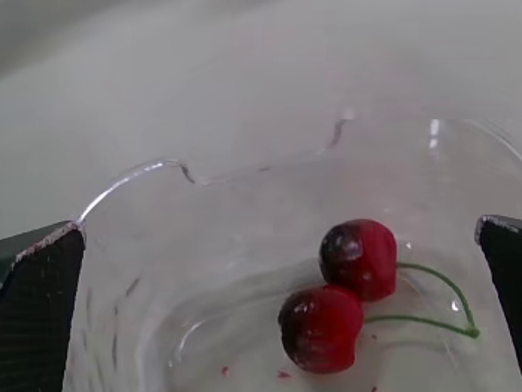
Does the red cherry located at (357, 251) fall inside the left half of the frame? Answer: no
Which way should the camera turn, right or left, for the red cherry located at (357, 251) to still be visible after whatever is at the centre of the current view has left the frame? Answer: right
